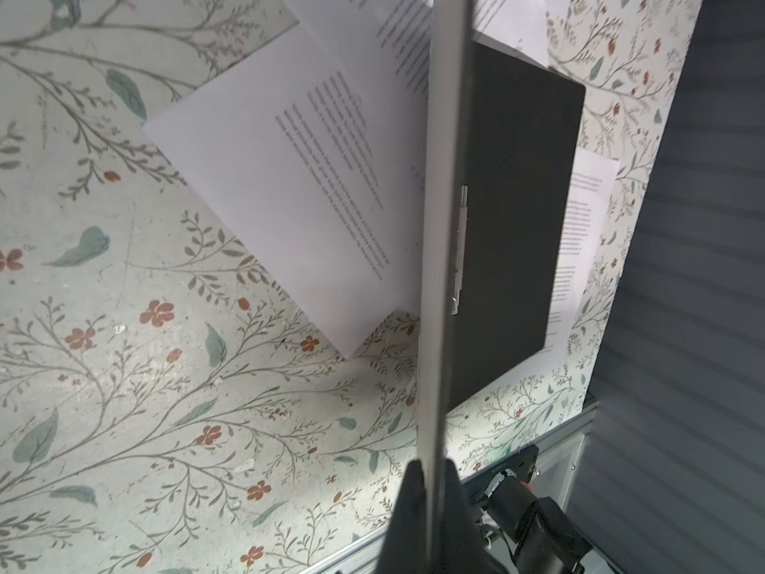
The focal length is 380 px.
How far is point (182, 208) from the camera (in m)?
0.218
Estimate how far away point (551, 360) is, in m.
0.576
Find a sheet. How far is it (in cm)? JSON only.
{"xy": [275, 140], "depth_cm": 23.9}
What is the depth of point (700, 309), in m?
0.625
